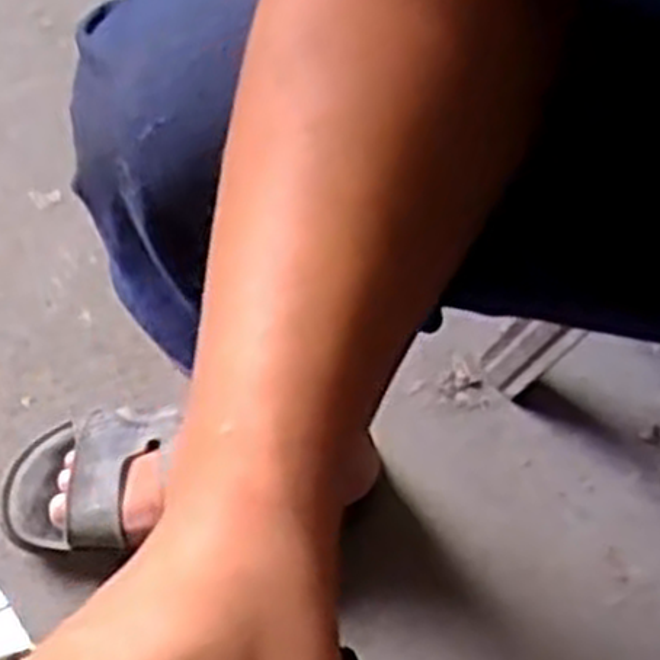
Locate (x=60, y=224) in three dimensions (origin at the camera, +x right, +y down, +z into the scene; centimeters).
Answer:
(-21.3, -8.3, 90.8)

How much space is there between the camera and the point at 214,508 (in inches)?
11.25

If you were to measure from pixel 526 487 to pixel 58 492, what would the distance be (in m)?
0.338

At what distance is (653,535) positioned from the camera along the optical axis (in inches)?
34.01

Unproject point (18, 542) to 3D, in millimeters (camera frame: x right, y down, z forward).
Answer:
(-215, 147, 776)

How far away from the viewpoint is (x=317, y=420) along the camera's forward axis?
29.7 centimetres

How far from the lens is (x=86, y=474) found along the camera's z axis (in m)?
0.775

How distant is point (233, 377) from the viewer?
1.000ft

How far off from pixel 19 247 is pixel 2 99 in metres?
0.144

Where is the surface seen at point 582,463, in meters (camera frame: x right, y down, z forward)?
(0.185, 0.099, 0.876)

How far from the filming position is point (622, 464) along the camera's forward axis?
0.884m

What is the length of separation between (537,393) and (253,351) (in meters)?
0.609

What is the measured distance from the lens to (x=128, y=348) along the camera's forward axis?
87.7cm

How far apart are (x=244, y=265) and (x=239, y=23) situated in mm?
118

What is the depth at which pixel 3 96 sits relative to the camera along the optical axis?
96.2cm

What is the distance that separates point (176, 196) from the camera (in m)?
0.414
